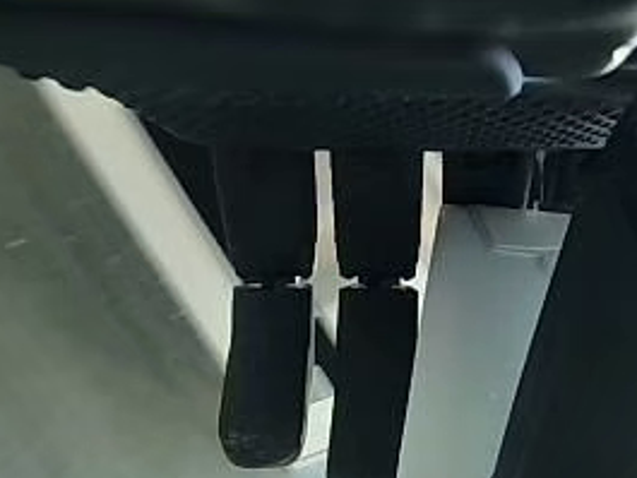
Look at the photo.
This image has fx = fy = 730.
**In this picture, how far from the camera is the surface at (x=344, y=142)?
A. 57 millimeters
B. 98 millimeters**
B

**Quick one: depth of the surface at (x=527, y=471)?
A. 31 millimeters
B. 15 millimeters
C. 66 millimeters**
C

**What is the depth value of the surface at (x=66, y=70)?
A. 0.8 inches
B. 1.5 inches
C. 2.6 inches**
C

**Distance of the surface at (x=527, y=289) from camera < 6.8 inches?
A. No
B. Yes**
B

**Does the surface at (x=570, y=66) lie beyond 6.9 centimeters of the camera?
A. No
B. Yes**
A

